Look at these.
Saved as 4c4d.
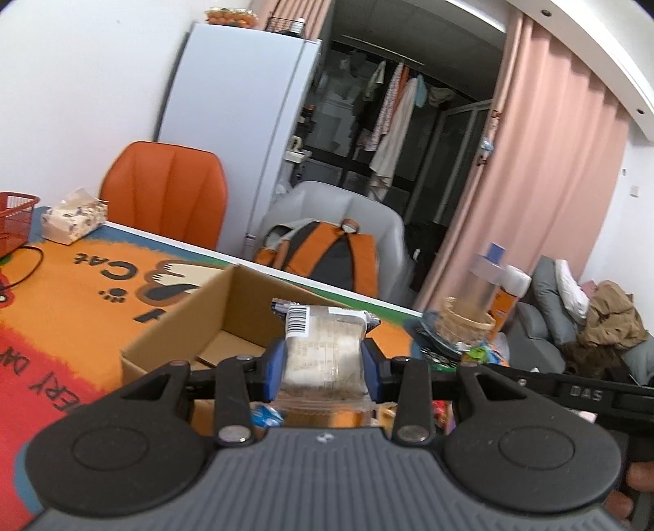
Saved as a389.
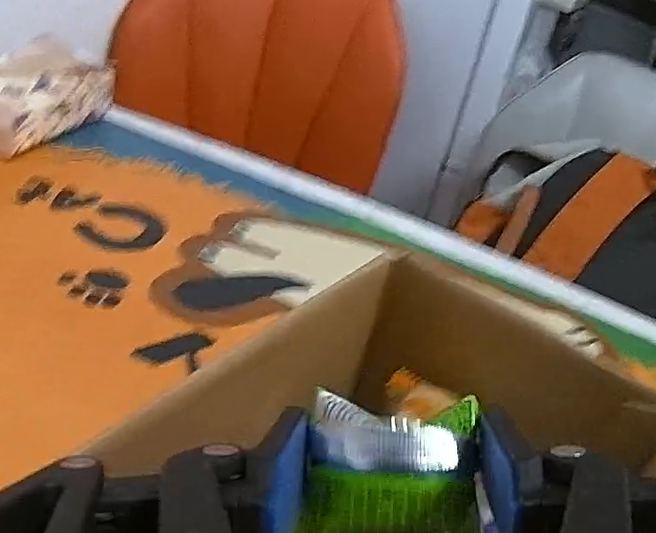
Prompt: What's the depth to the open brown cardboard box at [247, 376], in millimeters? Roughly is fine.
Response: Approximately 228 mm.

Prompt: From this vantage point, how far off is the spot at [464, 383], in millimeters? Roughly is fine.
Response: Approximately 303 mm.

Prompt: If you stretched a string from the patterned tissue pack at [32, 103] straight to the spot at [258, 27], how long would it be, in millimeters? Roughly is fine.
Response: Approximately 600 mm.

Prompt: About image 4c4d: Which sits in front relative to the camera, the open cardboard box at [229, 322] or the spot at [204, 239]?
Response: The open cardboard box at [229, 322].

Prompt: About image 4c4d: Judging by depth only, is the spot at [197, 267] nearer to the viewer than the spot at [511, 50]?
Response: Yes.

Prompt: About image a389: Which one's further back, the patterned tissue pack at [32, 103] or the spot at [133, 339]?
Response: The patterned tissue pack at [32, 103].

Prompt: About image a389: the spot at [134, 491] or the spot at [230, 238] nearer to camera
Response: The spot at [134, 491].

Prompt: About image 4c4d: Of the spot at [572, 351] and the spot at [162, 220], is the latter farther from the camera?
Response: No.

